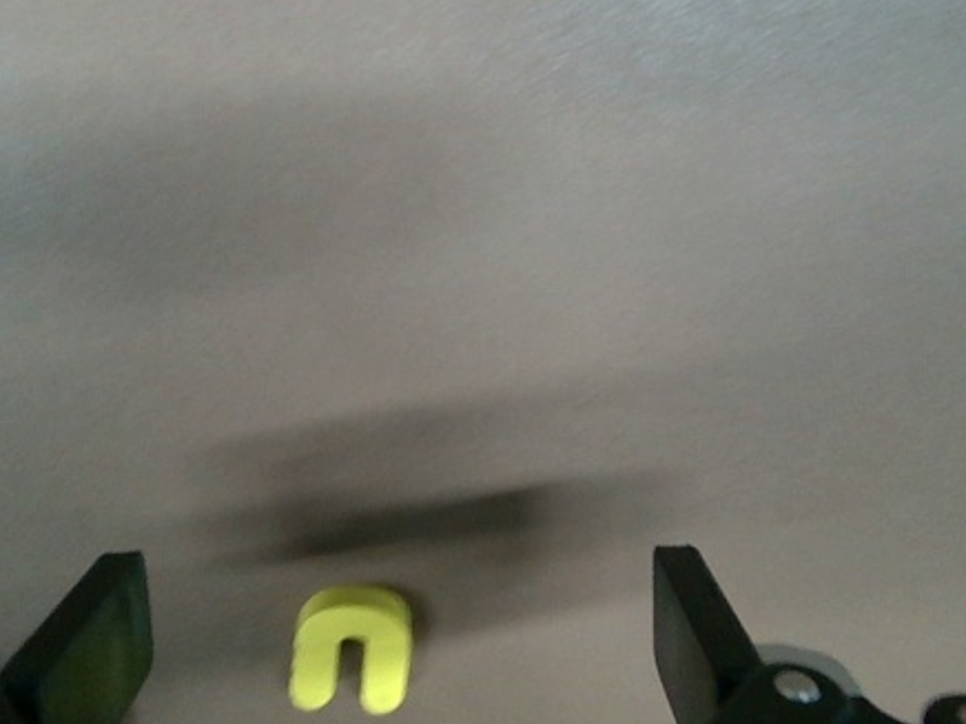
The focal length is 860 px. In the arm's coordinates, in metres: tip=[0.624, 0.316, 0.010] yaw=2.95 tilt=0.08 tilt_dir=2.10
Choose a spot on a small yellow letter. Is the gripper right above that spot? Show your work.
Small yellow letter: at (368, 616)
Going straight down, the gripper lands at: (402, 526)
Gap right in the picture ≈ -0.008 m
Gap up in the picture ≈ -0.017 m
Picture right, in the arm's axes = (cos(yaw), sin(yaw)) = (cos(2.95), sin(2.95)) = (-0.982, 0.190)
Picture up, in the arm's axes = (-sin(yaw), cos(yaw)) = (-0.190, -0.982)
Move = gap right × picture right + gap up × picture up = -0.008 × (-0.982, 0.190) + (-0.017) × (-0.190, -0.982) = (0.011, 0.015) m
Goal = tip + move = (0.624, 0.316) + (0.011, 0.015) = (0.635, 0.331) m
Length of the move = √(0.011² + 0.015²) = 0.019 m
Lined up (within 0.02 m)? 0.019 < 0.02, so yes
